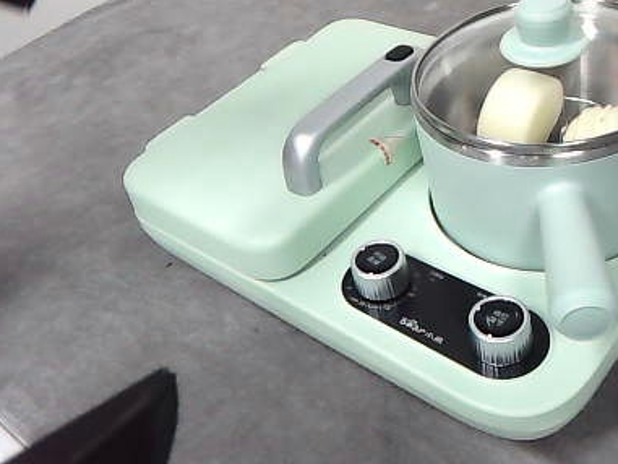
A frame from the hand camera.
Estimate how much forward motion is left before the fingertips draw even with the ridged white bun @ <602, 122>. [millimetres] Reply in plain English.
Measured along the approach axis, the fingertips are short of the ridged white bun @ <602, 122> by 297 mm.
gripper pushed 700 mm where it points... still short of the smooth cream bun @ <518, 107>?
No.
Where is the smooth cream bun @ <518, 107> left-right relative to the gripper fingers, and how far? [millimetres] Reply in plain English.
The left/right gap between the gripper fingers and the smooth cream bun @ <518, 107> measures 73 mm to the right.
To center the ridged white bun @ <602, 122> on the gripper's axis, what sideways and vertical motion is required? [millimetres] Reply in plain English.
Aligning the claw with the ridged white bun @ <602, 122> in the end effector's frame takes 115 mm to the right and 28 mm down.
